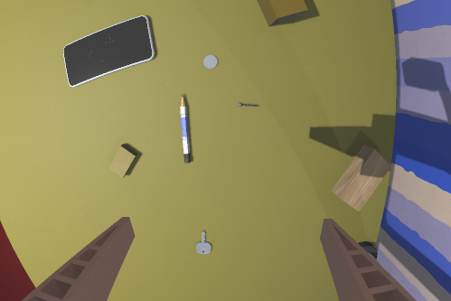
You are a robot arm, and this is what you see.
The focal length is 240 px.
Aligning the claw with the phone in the end effector's frame takes 177 millimetres left and 113 millimetres up.
The in-plane displacement between the gripper axis and the coin amounts to 36 millimetres left and 83 millimetres up.
Centering the claw on the block at x=281, y=3 means moving it 56 millimetres right and 161 millimetres up.
For alignment with the key, the direction of travel is left.
The off-center distance of the pencil from the gripper centerline is 72 millimetres left.
